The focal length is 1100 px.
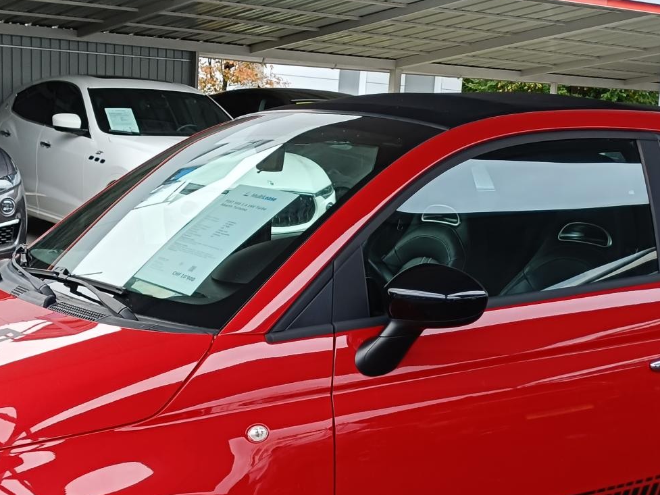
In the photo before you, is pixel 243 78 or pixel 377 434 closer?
pixel 377 434

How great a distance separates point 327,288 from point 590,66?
1885 cm

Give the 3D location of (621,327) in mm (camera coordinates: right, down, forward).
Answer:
(842, 235, 3231)

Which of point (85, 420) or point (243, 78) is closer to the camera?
point (85, 420)

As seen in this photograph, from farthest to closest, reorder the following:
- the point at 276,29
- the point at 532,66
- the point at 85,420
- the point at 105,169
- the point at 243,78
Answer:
the point at 243,78 → the point at 532,66 → the point at 276,29 → the point at 105,169 → the point at 85,420

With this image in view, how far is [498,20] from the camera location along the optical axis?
1478cm

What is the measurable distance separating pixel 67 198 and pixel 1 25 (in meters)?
5.29

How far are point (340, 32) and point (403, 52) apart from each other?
3.92 metres

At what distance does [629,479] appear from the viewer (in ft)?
10.6

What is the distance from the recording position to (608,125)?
3480 mm

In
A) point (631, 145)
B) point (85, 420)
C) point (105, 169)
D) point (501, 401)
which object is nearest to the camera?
point (85, 420)

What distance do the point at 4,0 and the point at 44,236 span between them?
417 inches

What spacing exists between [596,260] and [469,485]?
83 centimetres

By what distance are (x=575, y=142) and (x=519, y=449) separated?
3.22 feet

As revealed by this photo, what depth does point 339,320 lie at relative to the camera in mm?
2784

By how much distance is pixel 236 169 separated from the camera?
3356 mm

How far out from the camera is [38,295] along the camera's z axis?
3.11 metres

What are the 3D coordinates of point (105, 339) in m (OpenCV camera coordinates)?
(-0.55, 0.23, 2.68)

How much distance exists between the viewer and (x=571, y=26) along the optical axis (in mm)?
15124

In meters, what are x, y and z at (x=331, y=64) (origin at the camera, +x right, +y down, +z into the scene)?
(0.00, -3.15, 19.70)

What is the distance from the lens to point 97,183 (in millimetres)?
10635

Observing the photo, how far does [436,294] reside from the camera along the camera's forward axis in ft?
8.74
